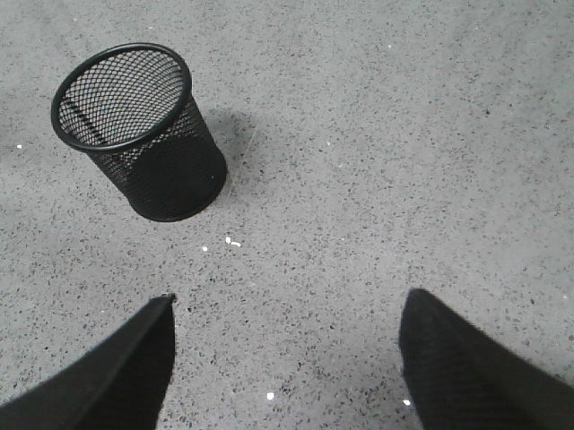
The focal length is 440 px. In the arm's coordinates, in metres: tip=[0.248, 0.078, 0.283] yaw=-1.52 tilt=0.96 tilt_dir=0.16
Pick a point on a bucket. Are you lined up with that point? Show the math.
Bucket: at (144, 134)
Spot straight below the gripper: (341, 419)
Offset right in the image ~ -0.092 m
Offset up in the image ~ 0.139 m
Image right, in the arm's axes = (cos(yaw), sin(yaw)) = (cos(-1.52), sin(-1.52)) = (0.051, -0.999)
Image up, in the arm's axes = (-sin(yaw), cos(yaw)) = (0.999, 0.051)
Move = offset right * image right + offset up * image up = -0.092 * (0.051, -0.999) + 0.139 * (0.999, 0.051) = (0.134, 0.099) m
Target = tip + move = (0.248, 0.078) + (0.134, 0.099) = (0.382, 0.177) m
Distance to move = sqrt(0.134**2 + 0.099**2) = 0.167 m
Lined up (within 0.02 m)? 0.167 >= 0.02, so no
